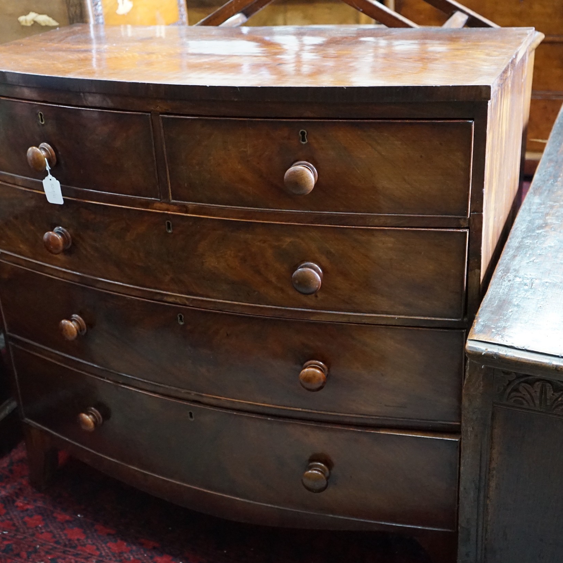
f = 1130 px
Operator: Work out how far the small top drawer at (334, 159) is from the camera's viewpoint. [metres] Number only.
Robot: 1.83
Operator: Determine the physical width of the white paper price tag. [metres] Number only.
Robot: 0.03
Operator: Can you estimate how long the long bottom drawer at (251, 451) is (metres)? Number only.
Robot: 0.84
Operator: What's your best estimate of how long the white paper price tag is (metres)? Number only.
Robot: 0.08
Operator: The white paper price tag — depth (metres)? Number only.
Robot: 2.08
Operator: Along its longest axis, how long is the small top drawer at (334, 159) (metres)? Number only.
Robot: 0.49
